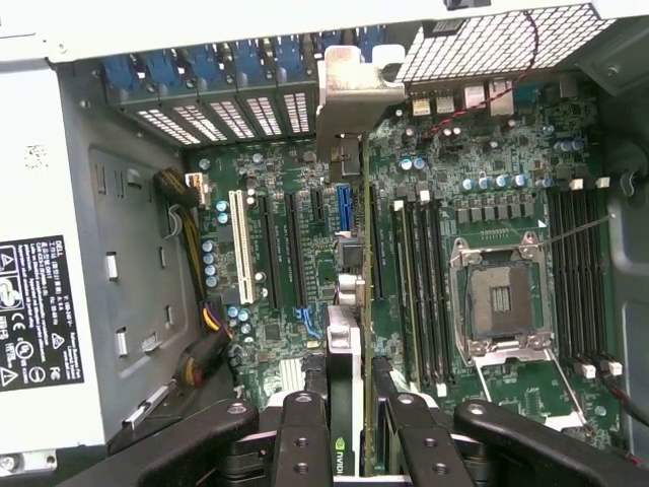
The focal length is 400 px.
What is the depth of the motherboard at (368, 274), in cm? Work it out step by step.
True span ~ 31.8 cm
Edge pixels: (206, 282), (607, 263)
Span in pixels = sqrt((607 - 206)**2 + (282 - 263)**2) = 401 px
Depth = focal length * true span / span in pixels = 400 * 31.8 / 401 = 31.7 cm
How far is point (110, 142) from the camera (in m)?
0.20
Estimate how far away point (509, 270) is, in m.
0.32
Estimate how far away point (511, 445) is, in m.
0.09
